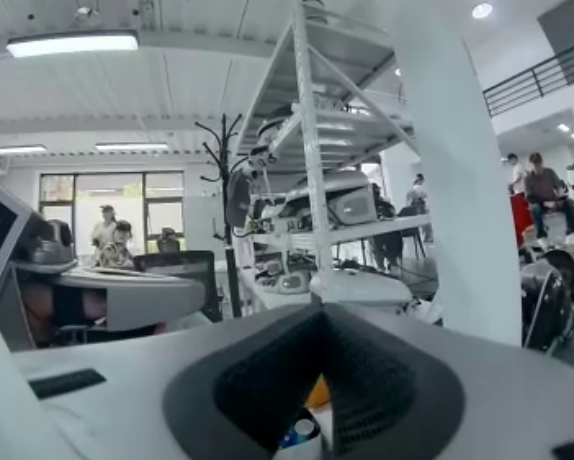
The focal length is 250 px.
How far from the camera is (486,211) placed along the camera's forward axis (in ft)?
2.016

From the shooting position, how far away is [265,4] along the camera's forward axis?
144.2cm

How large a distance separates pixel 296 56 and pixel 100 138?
177.35 inches

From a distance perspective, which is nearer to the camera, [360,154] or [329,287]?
[329,287]

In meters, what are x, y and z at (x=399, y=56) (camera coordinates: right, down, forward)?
(0.446, -0.691, 0.760)

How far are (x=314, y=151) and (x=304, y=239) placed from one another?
27.6 cm

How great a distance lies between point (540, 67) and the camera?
286.6 cm

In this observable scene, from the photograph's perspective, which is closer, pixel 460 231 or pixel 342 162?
pixel 460 231

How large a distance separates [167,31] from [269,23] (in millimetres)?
906

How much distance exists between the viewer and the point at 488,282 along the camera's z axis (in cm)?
63.5

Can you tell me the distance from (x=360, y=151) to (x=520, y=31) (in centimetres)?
646.2

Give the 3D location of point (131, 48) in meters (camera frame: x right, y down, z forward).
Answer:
(-1.247, -1.286, 1.421)

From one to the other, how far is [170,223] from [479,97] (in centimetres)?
544.9

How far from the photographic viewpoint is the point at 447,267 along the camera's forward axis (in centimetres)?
74.2

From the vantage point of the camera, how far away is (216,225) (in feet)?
16.496

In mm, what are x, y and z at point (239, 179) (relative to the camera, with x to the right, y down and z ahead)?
(-234, -241, 1182)

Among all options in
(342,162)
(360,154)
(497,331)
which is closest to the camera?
(497,331)

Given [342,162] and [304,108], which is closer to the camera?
[304,108]

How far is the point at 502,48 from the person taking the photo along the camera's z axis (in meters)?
3.415

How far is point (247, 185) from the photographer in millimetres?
1196

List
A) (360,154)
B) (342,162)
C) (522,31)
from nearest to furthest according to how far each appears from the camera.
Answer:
1. (360,154)
2. (342,162)
3. (522,31)

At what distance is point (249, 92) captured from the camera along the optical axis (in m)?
2.829

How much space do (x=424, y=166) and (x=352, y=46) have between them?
0.640m
